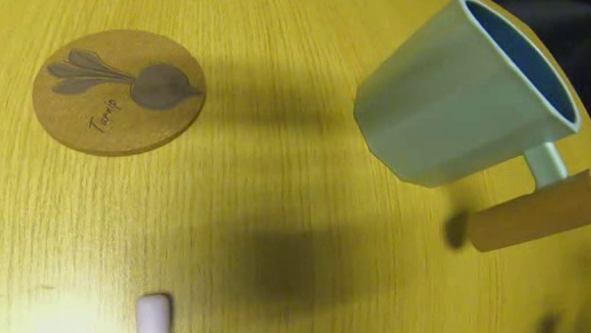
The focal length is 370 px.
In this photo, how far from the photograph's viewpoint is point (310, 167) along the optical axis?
0.607 ft

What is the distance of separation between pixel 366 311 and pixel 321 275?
32 mm

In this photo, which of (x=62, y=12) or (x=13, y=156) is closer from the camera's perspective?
(x=13, y=156)

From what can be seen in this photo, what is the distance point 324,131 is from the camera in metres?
0.199

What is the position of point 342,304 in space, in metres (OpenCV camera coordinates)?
(0.025, 0.071, 0.162)

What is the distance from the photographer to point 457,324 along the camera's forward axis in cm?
19.2

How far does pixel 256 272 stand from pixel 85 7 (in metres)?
0.200

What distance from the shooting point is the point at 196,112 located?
0.556 feet

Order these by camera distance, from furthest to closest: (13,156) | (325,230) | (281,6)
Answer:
1. (281,6)
2. (325,230)
3. (13,156)

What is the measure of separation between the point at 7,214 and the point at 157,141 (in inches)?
2.96

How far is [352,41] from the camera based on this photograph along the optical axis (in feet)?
0.819

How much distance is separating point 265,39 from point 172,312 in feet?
0.597

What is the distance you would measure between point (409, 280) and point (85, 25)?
0.780ft

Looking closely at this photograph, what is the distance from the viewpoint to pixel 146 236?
137 mm

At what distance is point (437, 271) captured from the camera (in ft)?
0.642

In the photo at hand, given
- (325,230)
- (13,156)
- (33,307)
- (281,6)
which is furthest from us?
(281,6)

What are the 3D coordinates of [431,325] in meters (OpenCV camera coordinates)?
(0.083, 0.091, 0.181)

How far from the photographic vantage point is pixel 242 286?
0.477 ft

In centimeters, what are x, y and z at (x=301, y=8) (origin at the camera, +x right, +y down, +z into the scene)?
(1.5, -13.2, 24.8)

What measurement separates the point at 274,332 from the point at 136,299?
6.2cm

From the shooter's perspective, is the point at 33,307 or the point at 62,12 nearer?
the point at 33,307

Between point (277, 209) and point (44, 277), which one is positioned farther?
point (277, 209)

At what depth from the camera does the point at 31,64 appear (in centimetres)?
15.2
